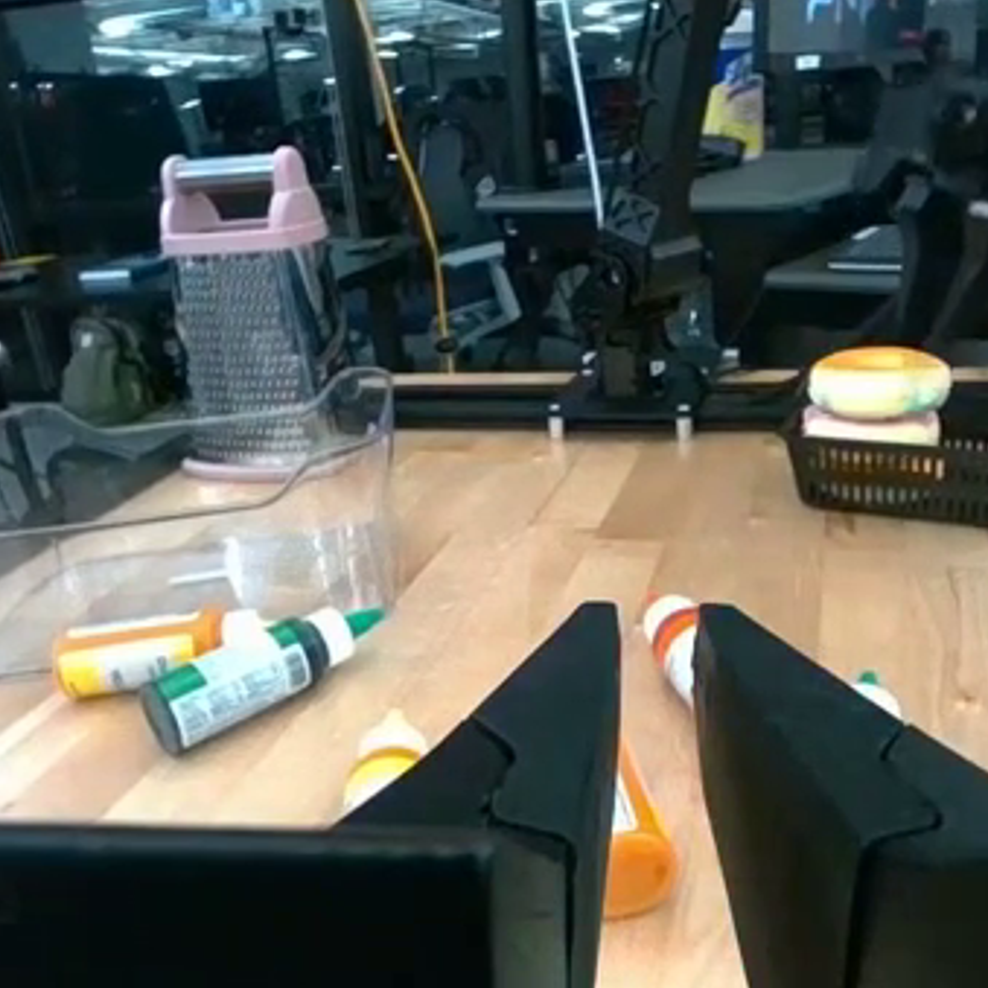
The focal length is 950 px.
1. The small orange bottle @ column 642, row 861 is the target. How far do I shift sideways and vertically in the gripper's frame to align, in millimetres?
Move the gripper 16 mm to the right and 169 mm down.
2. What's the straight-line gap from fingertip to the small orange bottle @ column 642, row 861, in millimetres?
The gap is 228 mm.
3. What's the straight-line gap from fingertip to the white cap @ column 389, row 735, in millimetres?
The gap is 286 mm.
